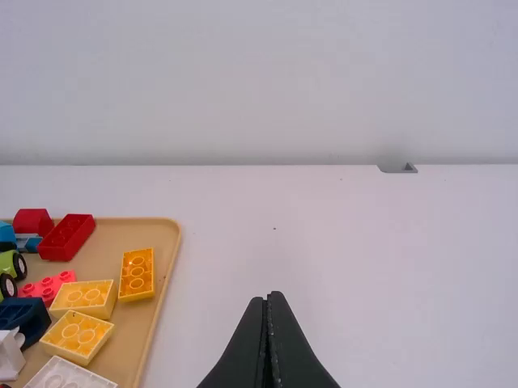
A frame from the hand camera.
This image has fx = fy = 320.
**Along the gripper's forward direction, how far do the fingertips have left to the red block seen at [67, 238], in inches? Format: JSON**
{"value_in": 9}

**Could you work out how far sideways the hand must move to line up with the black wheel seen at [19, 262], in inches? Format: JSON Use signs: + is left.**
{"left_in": 10}

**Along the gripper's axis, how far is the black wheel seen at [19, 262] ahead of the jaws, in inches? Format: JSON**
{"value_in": 8}

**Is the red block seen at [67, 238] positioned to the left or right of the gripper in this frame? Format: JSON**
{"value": "left"}

